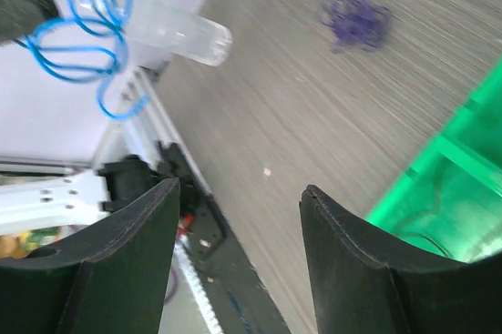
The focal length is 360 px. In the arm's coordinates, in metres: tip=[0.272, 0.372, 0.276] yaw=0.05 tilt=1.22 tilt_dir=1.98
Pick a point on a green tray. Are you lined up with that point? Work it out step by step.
Green tray: at (461, 204)
Spot straight below the gripper: (396, 202)
Gap right in the image ≈ 0.029 m
Gap up in the image ≈ 0.001 m
Image right, in the arm's axes = (cos(yaw), sin(yaw)) = (cos(0.05), sin(0.05)) = (0.999, 0.050)
Image up, in the arm's axes = (-sin(yaw), cos(yaw)) = (-0.050, 0.999)
Move = gap right × image right + gap up × image up = 0.029 × (0.999, 0.050) + 0.001 × (-0.050, 0.999) = (0.029, 0.002) m
New position = tip + move = (0.272, 0.372) + (0.029, 0.002) = (0.301, 0.374) m
Distance to move = √(0.029² + 0.002²) = 0.029 m
Lined up (within 0.02 m)? 0.029 ≥ 0.02, so no
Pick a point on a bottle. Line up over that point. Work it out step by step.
Bottle: at (162, 25)
Spot straight below the gripper: (396, 202)
Gap right in the image ≈ -0.273 m
Gap up in the image ≈ 0.238 m
Image right, in the arm's axes = (cos(yaw), sin(yaw)) = (cos(0.05), sin(0.05)) = (0.999, 0.050)
Image up, in the arm's axes = (-sin(yaw), cos(yaw)) = (-0.050, 0.999)
Move = gap right × image right + gap up × image up = -0.273 × (0.999, 0.050) + 0.238 × (-0.050, 0.999) = (-0.285, 0.224) m
New position = tip + move = (0.272, 0.372) + (-0.285, 0.224) = (-0.013, 0.596) m
Distance to move = √((-0.285)² + 0.224²) = 0.362 m
Lined up already (within 0.02 m)? 0.362 ≥ 0.02, so no
